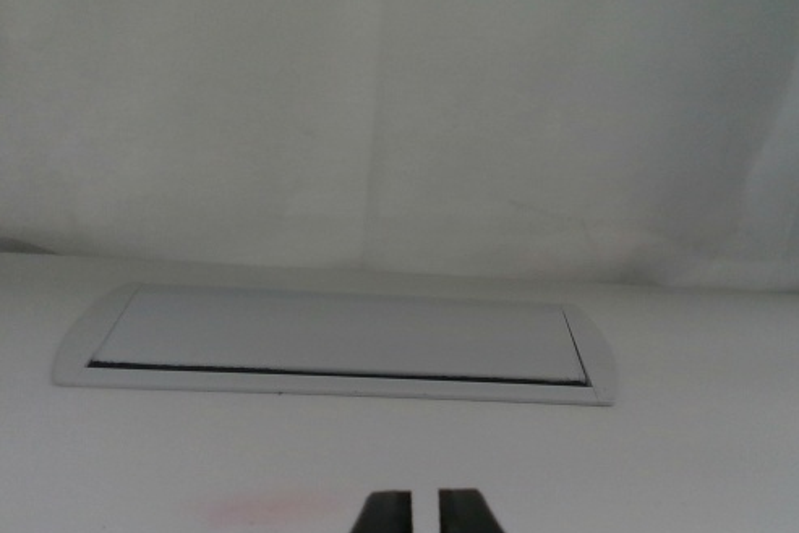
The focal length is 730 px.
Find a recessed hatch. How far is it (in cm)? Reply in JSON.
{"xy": [166, 337], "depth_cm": 46.0}
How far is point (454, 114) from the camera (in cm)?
51.0
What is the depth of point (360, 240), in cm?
56.0
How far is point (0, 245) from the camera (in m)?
0.560
